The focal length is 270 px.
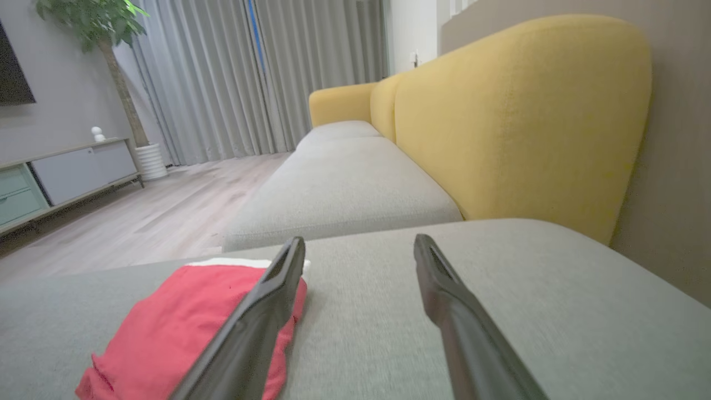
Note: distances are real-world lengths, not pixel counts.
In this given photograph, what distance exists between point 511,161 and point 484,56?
218 millimetres

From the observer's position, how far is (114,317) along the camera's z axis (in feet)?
0.987

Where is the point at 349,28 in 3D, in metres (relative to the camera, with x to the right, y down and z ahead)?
(-0.080, -2.204, 3.066)

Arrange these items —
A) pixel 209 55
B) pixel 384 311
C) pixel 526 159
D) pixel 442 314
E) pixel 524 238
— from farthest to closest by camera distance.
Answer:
pixel 209 55
pixel 526 159
pixel 524 238
pixel 384 311
pixel 442 314

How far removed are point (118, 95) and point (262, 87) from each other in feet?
4.895

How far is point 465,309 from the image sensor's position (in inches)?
2.89

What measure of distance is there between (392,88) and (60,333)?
5.195ft

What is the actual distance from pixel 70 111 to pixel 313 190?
116.89 inches

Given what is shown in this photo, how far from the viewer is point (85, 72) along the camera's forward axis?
7.972ft

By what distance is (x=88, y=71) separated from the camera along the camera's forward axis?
8.041ft

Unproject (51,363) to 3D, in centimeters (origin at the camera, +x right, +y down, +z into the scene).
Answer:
(-29.2, 13.5, 24.5)

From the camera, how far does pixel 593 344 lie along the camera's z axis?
0.215 m

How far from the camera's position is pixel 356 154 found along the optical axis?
1.040 meters

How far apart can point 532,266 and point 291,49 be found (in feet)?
11.825

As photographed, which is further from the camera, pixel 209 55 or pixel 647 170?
pixel 209 55

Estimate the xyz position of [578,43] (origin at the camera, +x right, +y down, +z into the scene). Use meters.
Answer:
(0.368, -0.298, 0.435)

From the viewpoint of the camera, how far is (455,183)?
0.669 meters

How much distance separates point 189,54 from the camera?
308.6cm

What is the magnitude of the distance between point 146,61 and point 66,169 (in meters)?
1.967

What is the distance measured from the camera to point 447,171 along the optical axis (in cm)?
71.8

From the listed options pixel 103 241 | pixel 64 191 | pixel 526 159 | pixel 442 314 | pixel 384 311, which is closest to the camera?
pixel 442 314

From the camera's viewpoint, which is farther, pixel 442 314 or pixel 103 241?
pixel 103 241

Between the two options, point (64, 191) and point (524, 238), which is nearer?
point (524, 238)
